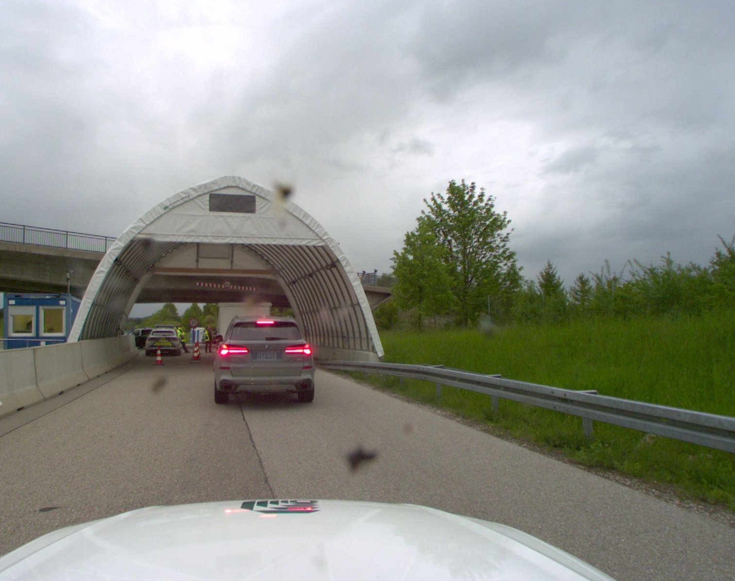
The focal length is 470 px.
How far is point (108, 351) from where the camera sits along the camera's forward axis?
51.7 ft

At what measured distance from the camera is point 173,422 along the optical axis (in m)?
6.88

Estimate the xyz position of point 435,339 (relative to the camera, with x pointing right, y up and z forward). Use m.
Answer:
(2.21, -1.73, 17.32)

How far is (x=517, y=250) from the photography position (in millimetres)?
32824

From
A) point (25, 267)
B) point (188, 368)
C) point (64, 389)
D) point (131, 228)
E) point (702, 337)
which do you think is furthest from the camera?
point (25, 267)

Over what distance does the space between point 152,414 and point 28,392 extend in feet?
11.0

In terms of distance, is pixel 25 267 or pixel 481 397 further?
pixel 25 267

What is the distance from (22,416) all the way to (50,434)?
194cm

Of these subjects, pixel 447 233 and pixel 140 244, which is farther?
pixel 447 233

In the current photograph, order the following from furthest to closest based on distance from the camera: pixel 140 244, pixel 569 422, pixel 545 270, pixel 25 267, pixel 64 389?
pixel 545 270
pixel 25 267
pixel 140 244
pixel 64 389
pixel 569 422

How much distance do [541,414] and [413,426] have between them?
223 centimetres

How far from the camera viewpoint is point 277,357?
845cm

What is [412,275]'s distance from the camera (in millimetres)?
27228

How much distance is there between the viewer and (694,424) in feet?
16.4

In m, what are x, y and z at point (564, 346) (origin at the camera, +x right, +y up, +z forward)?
(4.21, -1.27, 11.55)

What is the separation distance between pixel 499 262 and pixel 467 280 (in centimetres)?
235

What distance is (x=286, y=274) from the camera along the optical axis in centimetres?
2563

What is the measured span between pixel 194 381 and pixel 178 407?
14.1 ft

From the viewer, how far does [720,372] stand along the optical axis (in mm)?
6823

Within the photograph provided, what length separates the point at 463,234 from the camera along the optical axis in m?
33.8

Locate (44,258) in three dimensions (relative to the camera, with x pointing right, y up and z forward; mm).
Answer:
(-20591, 2140, 26721)

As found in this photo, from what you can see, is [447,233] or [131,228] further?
[447,233]

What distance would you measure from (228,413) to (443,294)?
20.8 metres
